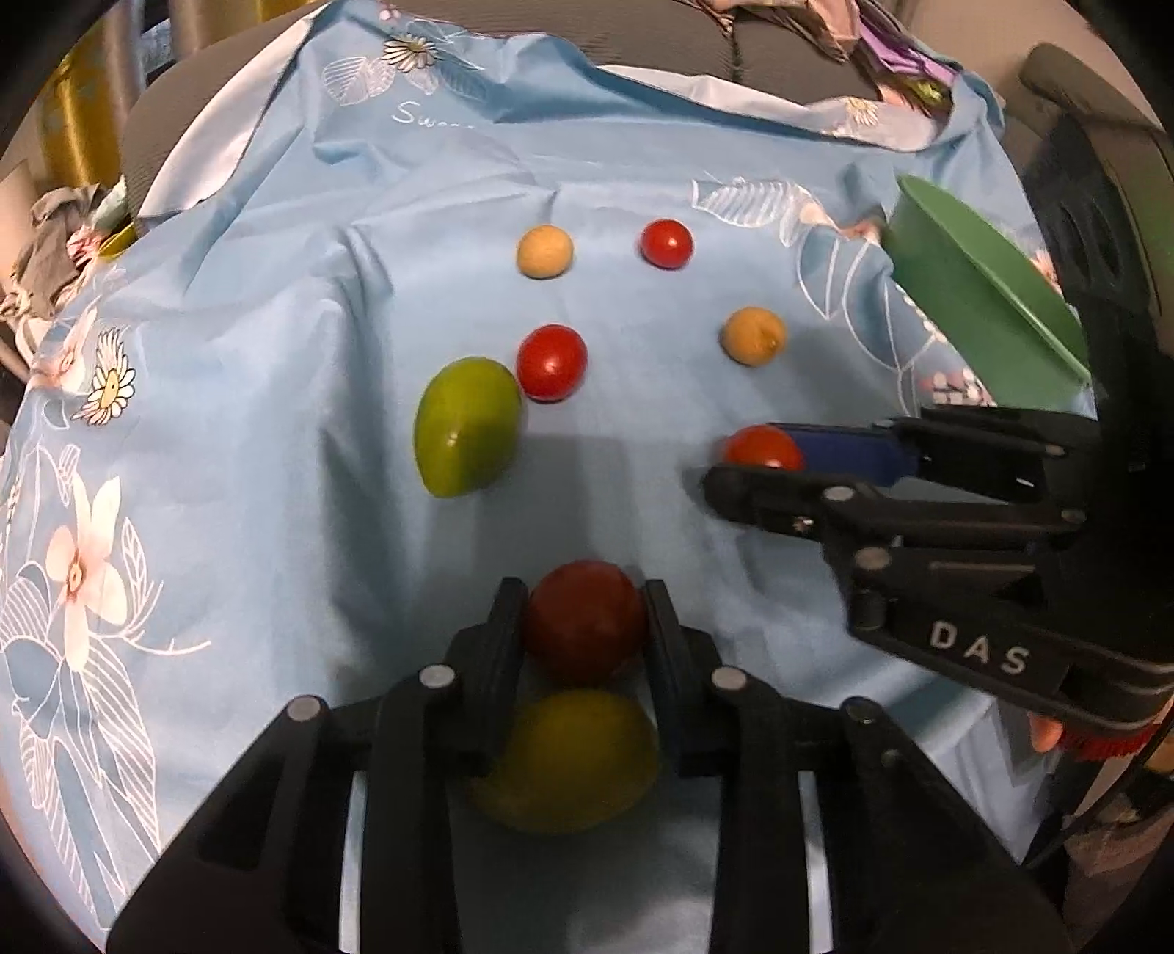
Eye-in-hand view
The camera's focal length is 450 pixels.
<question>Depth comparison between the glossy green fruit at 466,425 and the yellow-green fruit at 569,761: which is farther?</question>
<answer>The glossy green fruit.</answer>
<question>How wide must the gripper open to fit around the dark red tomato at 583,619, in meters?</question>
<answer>0.031m.</answer>
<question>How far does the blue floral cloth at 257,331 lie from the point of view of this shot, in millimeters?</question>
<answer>136mm.</answer>
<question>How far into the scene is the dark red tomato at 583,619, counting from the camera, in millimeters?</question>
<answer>99mm.</answer>
